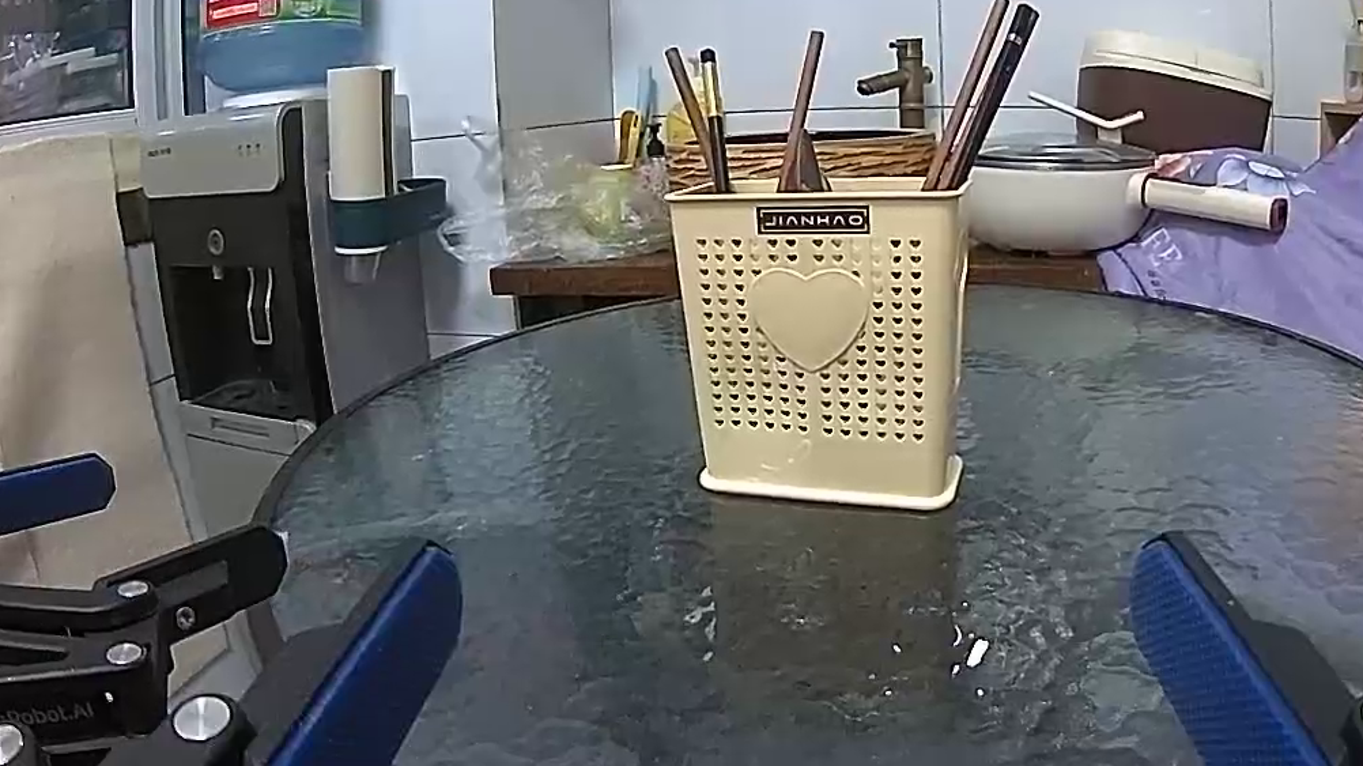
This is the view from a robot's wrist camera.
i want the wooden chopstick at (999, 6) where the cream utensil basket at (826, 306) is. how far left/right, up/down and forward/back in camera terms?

Left by 9.4 centimetres, then down by 15.9 centimetres, then back by 2.9 centimetres.

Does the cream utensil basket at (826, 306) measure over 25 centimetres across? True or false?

False.

